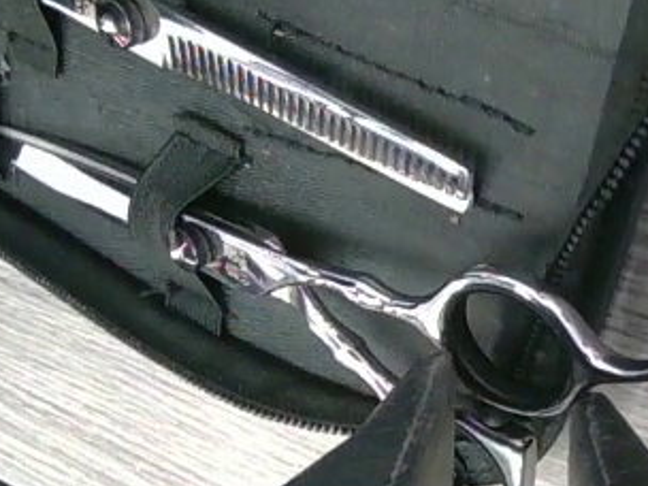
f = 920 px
Could you estimate how far the point at (x=126, y=352) is from the camera (cm)? A rough figure will do. Answer in a sentence.
I'd estimate 23 centimetres.
Could you estimate how far the point at (x=452, y=3) is from the camera (cm)? A rough figure will do. Answer in a sentence.
I'd estimate 14 centimetres.
Could you estimate how far the point at (x=544, y=3) is from the camera (cm)? A rough figure will do. Answer in a sentence.
I'd estimate 13 centimetres.
Could you estimate how far the point at (x=186, y=331) is from the camera (cm)? A rough figure will do. Answer in a sentence.
I'd estimate 21 centimetres.
Could you estimate how far the point at (x=156, y=84) is from the camera (cm)? A rough figure will do. Answer in a sentence.
I'd estimate 19 centimetres.
Could you estimate how far the point at (x=452, y=342) is from the camera (cm)? A rough figure will do. Answer in a sentence.
I'd estimate 16 centimetres.
Estimate the real-world distance between the point at (x=508, y=146) and the point at (x=544, y=3). I need it in cm. A rough figure will do. Tell me briefly.
Best guess: 2 centimetres.
